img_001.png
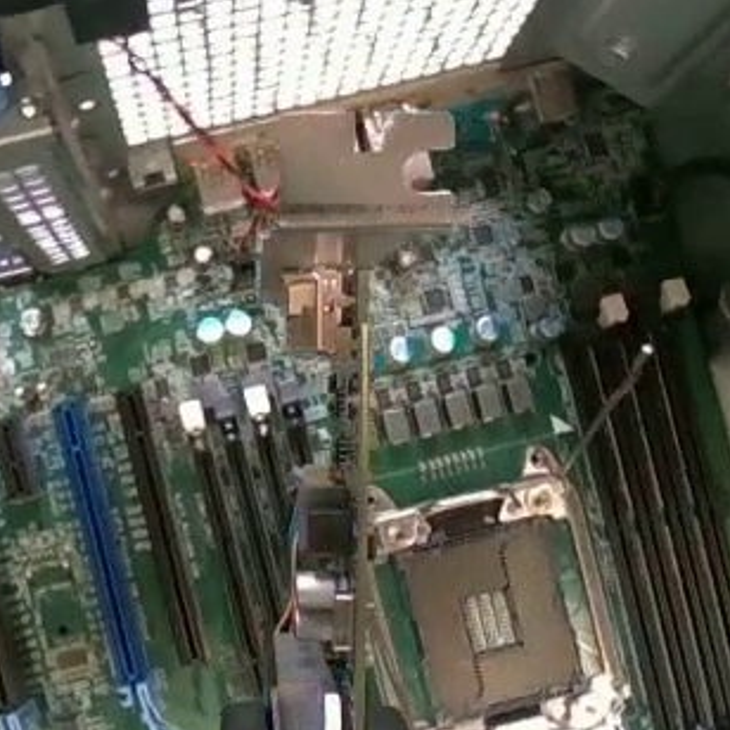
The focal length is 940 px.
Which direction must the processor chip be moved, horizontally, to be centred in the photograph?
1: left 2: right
1
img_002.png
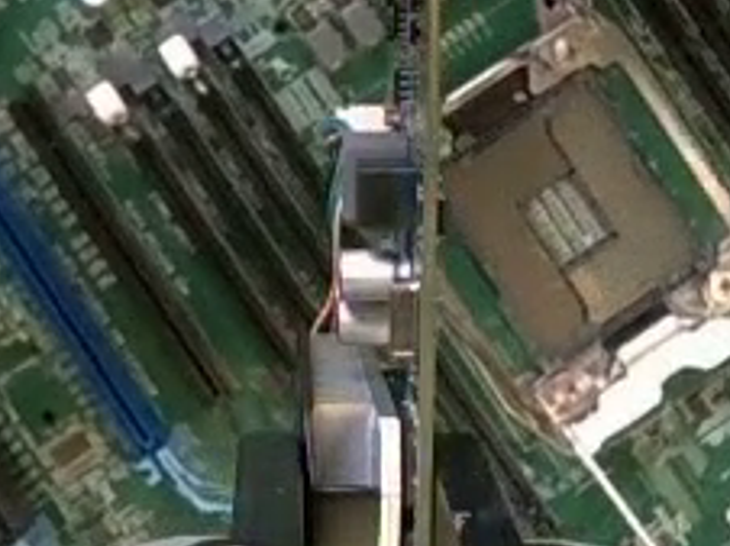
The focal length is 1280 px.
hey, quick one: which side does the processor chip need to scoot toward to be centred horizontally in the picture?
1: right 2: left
2
